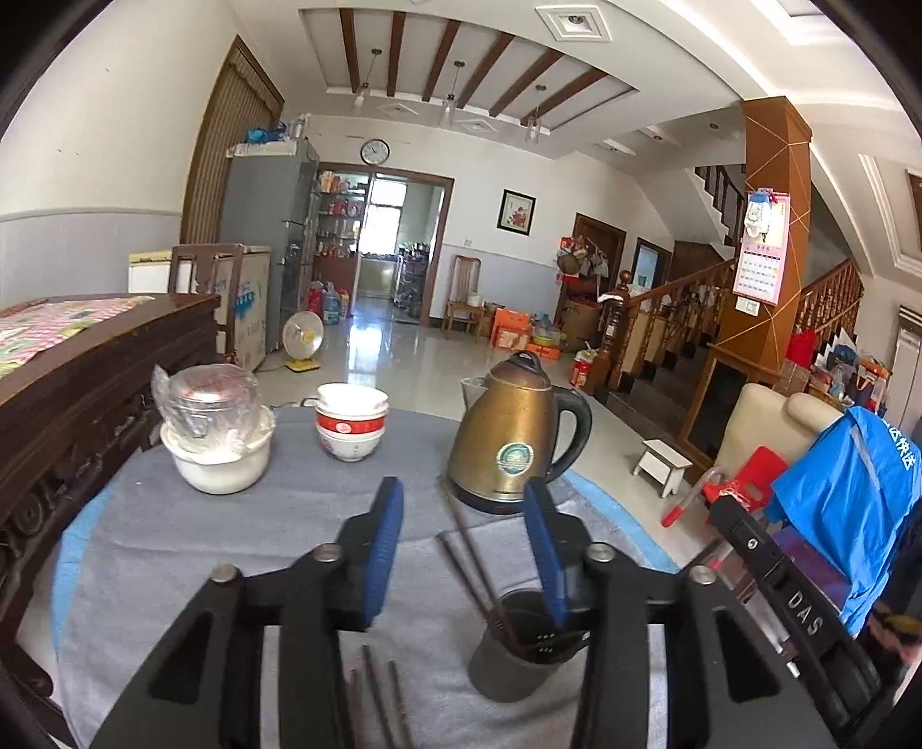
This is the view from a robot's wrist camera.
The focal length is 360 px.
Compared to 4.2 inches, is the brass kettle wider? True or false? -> true
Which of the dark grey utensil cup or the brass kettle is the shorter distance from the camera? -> the dark grey utensil cup
